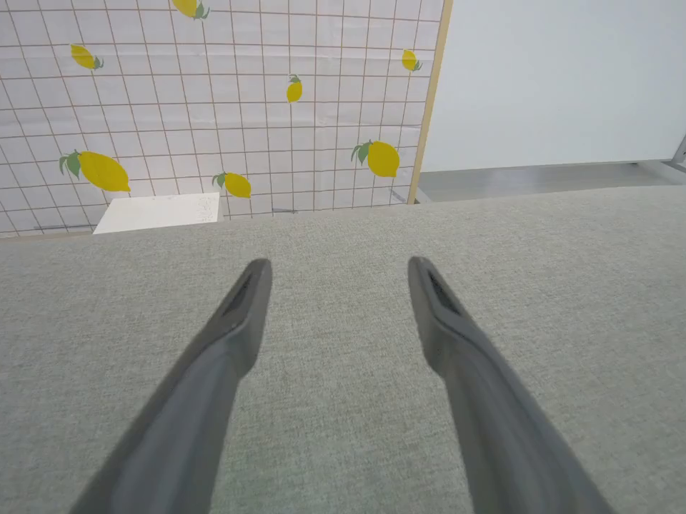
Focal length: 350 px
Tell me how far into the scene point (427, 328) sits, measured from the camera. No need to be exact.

9 centimetres

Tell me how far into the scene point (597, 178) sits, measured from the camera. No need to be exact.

123 centimetres

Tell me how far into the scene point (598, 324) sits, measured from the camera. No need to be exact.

20 centimetres

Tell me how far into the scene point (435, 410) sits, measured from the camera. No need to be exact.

15 centimetres

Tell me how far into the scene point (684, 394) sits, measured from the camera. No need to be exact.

17 centimetres

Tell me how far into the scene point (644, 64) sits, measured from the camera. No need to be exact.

102 centimetres

